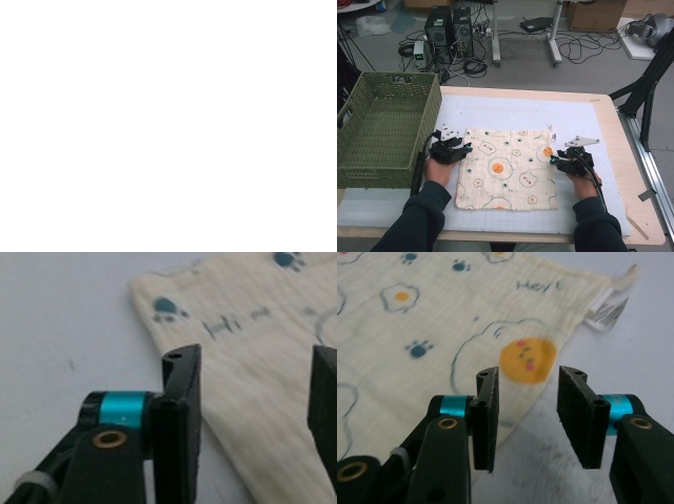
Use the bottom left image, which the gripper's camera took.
Along the camera's viewing axis, the point at (286, 323) is 15.7 cm out.
Along the camera's viewing axis, the point at (182, 471) is 7.5 cm out.
In terms of distance to the camera, between the point at (218, 465) and the point at (332, 311) the larger belongs to the point at (332, 311).
Between the point at (290, 457) and the point at (275, 364), the distance is 3.8 cm.
distance from the point at (208, 274) to the point at (286, 323) is roughly 4.5 cm
